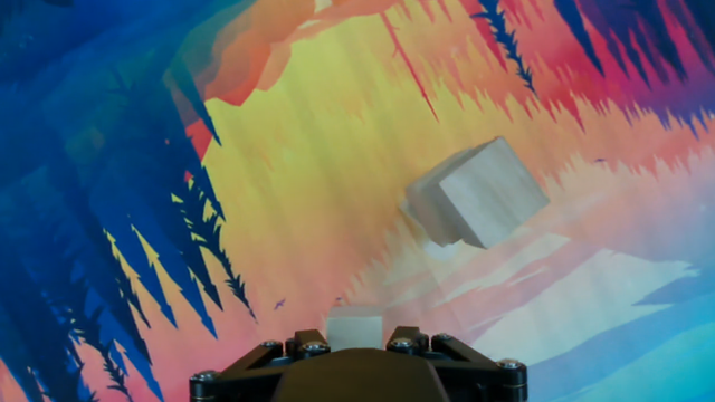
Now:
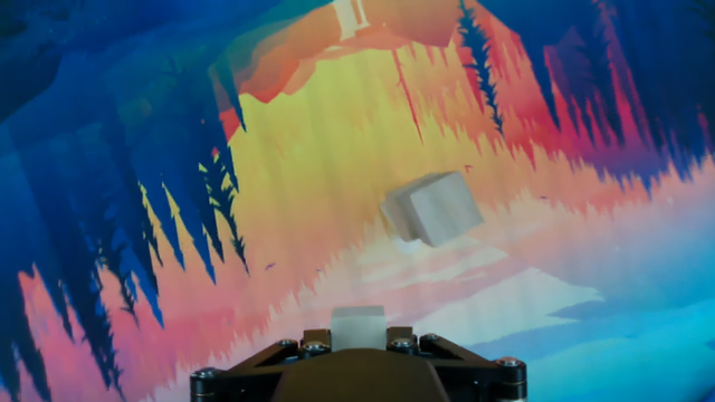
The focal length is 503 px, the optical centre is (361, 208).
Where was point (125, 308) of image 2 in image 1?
[114, 386]
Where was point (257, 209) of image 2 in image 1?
[251, 237]
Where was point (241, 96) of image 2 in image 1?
[208, 103]
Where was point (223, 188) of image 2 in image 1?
[206, 218]
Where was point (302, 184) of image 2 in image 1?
[300, 197]
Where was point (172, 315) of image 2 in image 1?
[171, 385]
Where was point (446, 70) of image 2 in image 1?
[451, 27]
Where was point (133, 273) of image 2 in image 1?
[116, 341]
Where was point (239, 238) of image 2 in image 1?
[236, 276]
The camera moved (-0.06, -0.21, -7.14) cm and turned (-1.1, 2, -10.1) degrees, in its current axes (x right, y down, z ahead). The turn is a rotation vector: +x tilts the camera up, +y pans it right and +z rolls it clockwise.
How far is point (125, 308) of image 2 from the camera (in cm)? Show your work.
Same point in image 1: (114, 386)
Lens distortion: small
With the camera's turn undone = (114, 386) rotated by (1.1, -2, 10.1) degrees = (66, 330)
Shift in x = 66 - 125 = -59 px
Pixels from centre = 66 - 361 = -295 px
Depth = (focal length * move right - pixels from centre * move ahead) / shift = (503 * (-0.06) - (-295) * (-7.14)) / (-59) = (-30.18 - 2106.3) / (-59) = -2136.48 / (-59) = 36.2 cm
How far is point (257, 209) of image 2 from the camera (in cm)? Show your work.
Same point in image 1: (251, 237)
Lens distortion: small
With the camera's turn undone = (251, 237) rotated by (1.1, -2, 10.1) degrees = (230, 206)
Shift in x = 230 - 257 = -27 px
Pixels from centre = 230 - 361 = -131 px
Depth = (focal length * move right - pixels from centre * move ahead) / shift = (503 * (-0.06) - (-131) * (-7.14)) / (-27) = (-30.18 - 935.34) / (-27) = -965.52 / (-27) = 35.8 cm
